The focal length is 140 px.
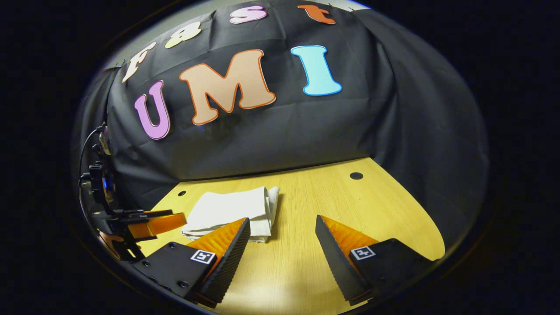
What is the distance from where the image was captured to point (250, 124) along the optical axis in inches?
22.21

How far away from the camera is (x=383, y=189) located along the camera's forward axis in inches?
14.45

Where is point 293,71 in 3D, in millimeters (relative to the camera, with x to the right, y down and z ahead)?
(52, -417, 464)

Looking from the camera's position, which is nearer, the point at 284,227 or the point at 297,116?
the point at 284,227

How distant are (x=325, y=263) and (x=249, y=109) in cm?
63.1

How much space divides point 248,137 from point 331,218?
47.5 centimetres

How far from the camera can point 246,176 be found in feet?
2.333

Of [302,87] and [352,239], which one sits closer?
[352,239]

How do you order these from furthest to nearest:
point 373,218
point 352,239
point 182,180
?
point 182,180 > point 373,218 > point 352,239

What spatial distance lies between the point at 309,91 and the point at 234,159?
0.483 m

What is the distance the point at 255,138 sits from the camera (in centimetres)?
58.7

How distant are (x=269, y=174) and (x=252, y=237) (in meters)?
0.398

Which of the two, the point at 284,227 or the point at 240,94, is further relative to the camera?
the point at 240,94

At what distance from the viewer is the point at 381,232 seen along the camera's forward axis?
0.758 ft

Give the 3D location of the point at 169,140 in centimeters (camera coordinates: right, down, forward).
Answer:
(-59.6, -12.7, 57.3)

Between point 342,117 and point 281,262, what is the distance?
0.597m

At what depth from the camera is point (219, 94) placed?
48.7 centimetres

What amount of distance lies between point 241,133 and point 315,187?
39.6 centimetres

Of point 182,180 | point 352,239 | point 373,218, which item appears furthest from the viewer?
point 182,180

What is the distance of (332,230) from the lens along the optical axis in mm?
110

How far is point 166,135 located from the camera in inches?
21.91

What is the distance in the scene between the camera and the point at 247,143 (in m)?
0.601

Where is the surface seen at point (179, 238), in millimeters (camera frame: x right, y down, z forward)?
(-364, 314, 325)
